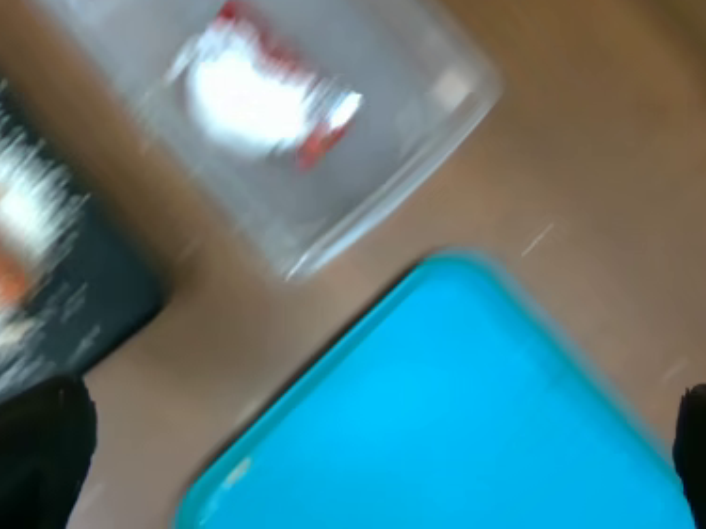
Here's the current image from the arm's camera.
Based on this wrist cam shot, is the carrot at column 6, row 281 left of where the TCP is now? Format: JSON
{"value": true}
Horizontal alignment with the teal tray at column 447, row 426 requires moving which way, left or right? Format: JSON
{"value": "right"}
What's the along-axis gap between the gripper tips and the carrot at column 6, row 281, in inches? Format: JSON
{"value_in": 10.7}
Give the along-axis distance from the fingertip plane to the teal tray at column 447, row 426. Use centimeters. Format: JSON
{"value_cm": 27.1}
